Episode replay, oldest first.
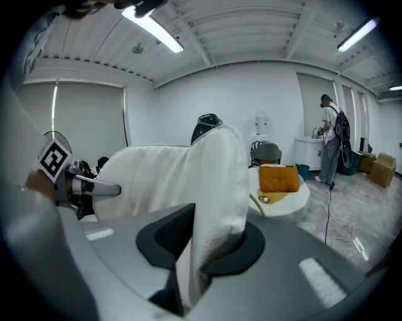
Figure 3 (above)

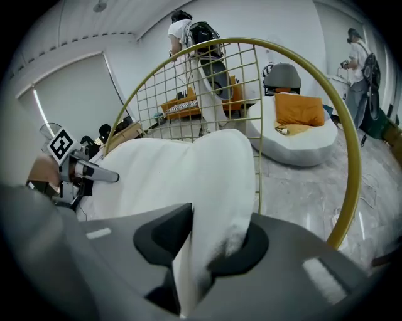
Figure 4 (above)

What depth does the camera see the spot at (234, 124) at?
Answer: 1.40 m.
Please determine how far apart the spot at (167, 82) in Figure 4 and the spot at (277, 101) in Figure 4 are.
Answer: 2.61 m.
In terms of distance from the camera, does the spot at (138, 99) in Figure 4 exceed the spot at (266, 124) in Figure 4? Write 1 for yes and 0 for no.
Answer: 1
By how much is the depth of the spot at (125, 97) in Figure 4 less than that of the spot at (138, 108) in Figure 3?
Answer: 0.54 m.
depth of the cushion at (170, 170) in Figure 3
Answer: 0.18 m.
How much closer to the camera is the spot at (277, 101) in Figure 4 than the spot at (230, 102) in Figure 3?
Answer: 1.25 m.
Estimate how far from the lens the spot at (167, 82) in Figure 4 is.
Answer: 2.08 m.
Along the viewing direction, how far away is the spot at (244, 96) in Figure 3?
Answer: 1.86 m.
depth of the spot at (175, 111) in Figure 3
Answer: 2.60 m.
